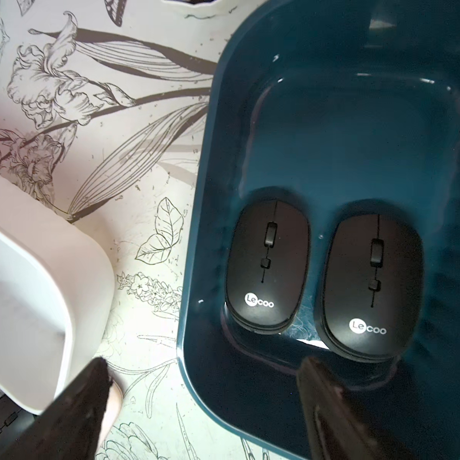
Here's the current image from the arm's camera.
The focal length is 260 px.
Lateral offset, tool tip to the black mouse near [270, 246], in mm? Format: JSON Count right as positive.
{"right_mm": 47}
How far must the end effector move forward until its tips are level with the black mouse near [270, 246], in mm? Format: JSON
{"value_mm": 100}
